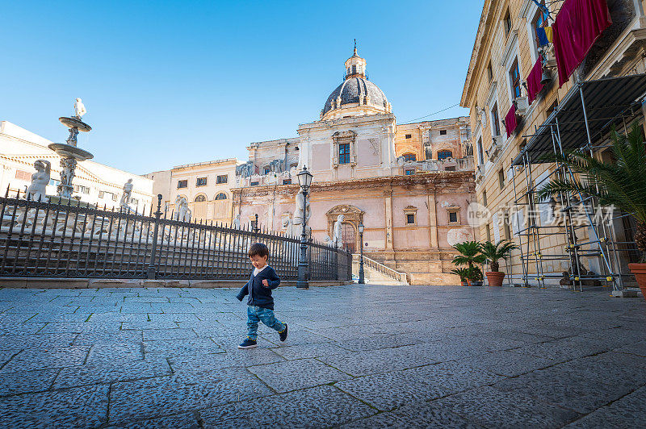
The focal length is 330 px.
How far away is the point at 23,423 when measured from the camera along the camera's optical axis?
115 centimetres

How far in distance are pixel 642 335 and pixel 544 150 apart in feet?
27.0

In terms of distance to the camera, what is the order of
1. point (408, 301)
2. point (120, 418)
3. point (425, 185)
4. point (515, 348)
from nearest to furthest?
point (120, 418), point (515, 348), point (408, 301), point (425, 185)

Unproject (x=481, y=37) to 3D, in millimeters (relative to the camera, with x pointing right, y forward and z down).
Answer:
(7910, 16359, -8835)

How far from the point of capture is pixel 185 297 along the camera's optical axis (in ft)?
19.1

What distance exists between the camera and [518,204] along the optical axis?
11352 mm

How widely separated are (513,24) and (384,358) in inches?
583

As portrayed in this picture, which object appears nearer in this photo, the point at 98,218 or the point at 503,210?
the point at 98,218

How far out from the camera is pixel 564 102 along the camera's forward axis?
22.0 feet

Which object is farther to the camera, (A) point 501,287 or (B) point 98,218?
(A) point 501,287

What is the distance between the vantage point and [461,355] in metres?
2.14

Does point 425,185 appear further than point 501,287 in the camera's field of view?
Yes

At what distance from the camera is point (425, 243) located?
26516 mm

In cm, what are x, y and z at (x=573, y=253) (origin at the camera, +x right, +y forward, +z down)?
(635, 831, 99)

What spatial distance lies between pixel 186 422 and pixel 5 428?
59cm

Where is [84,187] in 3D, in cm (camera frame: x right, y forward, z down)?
(-2552, 3509, -289)

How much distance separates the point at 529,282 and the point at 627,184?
26.9 feet

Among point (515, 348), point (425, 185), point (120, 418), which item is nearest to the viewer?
point (120, 418)

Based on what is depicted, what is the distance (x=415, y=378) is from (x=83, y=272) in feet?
26.2

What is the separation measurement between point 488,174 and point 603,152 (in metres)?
9.73

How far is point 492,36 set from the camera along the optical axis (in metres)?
15.5

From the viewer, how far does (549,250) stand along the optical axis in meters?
10.2

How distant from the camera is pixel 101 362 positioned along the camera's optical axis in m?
1.91
